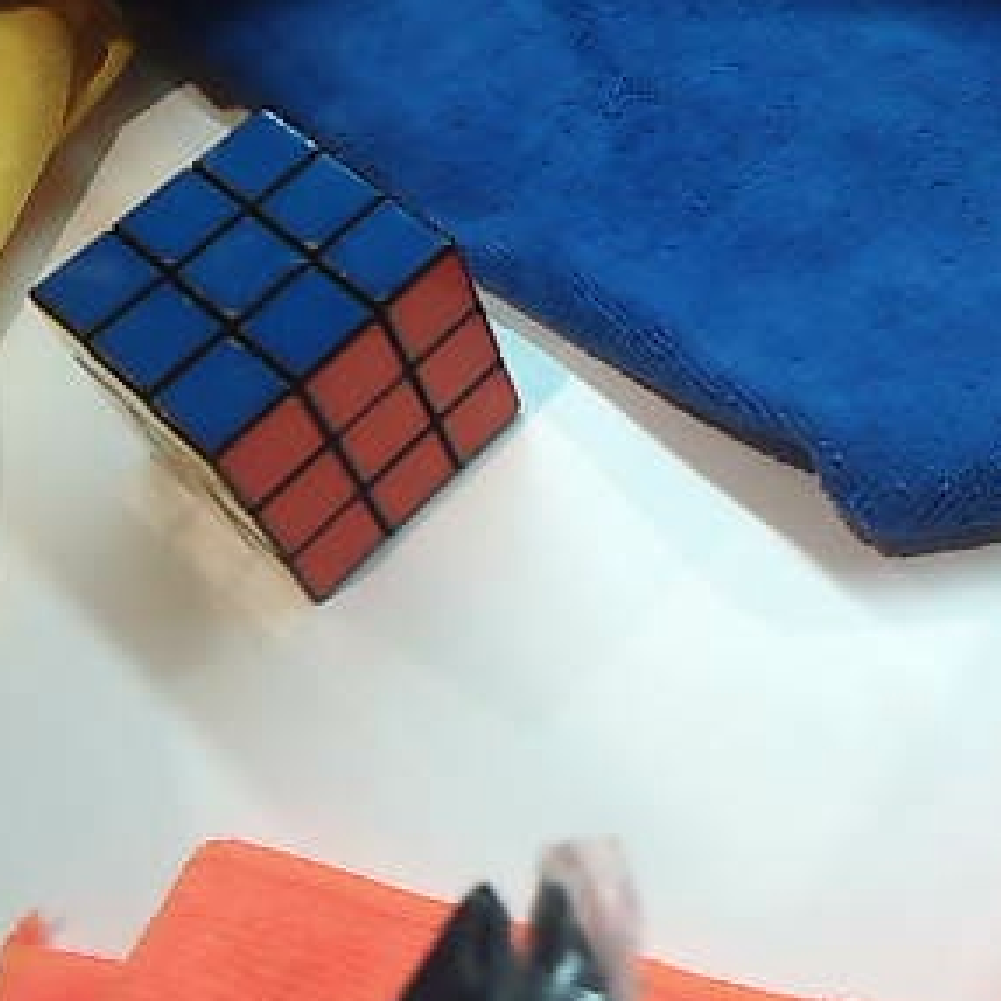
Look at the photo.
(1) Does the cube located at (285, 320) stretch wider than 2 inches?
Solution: yes
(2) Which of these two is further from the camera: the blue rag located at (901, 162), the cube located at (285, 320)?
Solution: blue rag
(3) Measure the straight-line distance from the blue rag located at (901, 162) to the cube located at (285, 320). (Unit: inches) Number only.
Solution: 5.5
